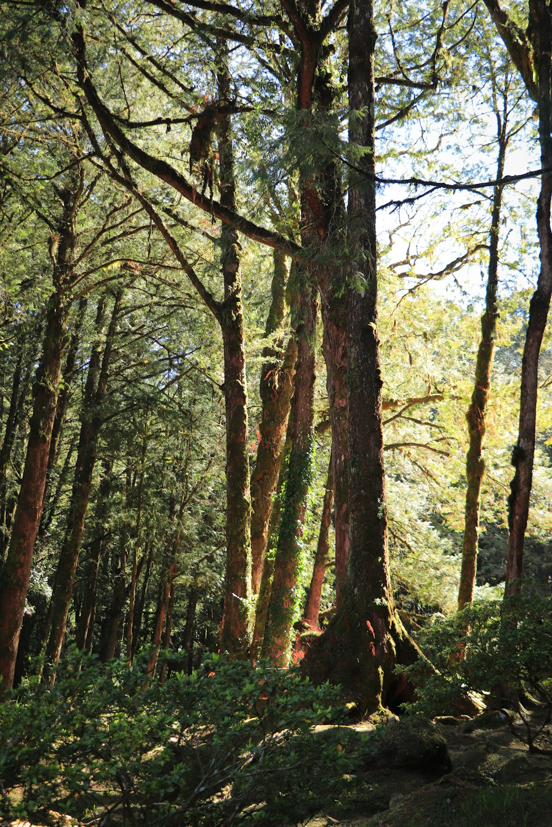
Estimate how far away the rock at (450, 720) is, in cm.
673.4
